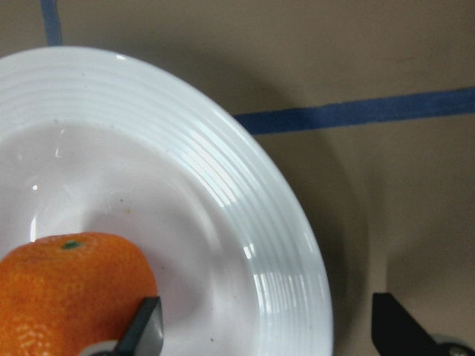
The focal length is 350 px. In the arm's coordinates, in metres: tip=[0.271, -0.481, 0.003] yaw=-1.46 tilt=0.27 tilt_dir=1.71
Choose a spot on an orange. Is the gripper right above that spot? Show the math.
Orange: at (73, 289)
Going straight down, the gripper lands at: (264, 302)
Offset right in the picture ~ -0.058 m
Offset up in the picture ~ 0.024 m
Picture right, in the arm's axes = (cos(yaw), sin(yaw)) = (cos(-1.46), sin(-1.46)) = (0.111, -0.994)
Picture up, in the arm's axes = (-sin(yaw), cos(yaw)) = (0.994, 0.111)
Move = offset right * picture right + offset up * picture up = -0.058 * (0.111, -0.994) + 0.024 * (0.994, 0.111) = (0.017, 0.060) m
New position = tip + move = (0.271, -0.481) + (0.017, 0.060) = (0.288, -0.421) m
Length of the move = sqrt(0.017**2 + 0.060**2) = 0.062 m
Lined up (within 0.02 m)? 0.062 >= 0.02, so no
